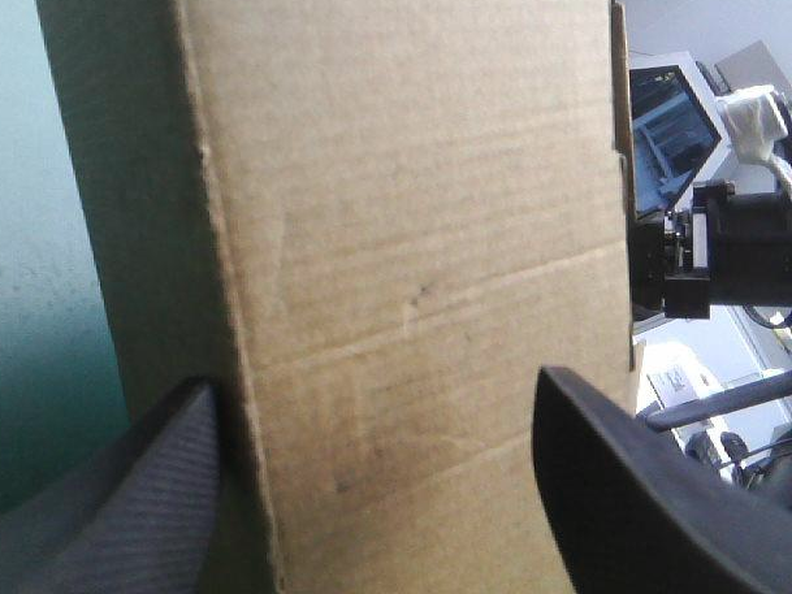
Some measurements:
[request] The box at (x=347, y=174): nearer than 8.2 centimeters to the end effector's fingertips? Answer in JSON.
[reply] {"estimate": true}
